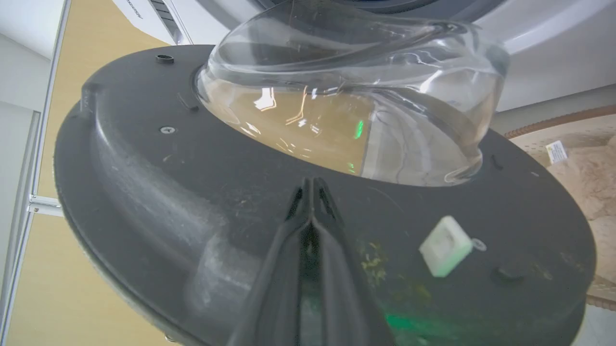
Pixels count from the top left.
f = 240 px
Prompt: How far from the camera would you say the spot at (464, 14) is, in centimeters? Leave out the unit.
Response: 29.0

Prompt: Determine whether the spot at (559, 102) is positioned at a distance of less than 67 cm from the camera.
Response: Yes.

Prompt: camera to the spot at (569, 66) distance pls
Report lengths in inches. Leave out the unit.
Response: 12.9

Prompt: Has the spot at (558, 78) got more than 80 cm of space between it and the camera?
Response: No.

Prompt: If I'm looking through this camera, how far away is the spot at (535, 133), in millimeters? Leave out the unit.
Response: 363

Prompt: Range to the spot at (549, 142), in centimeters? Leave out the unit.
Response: 35.9

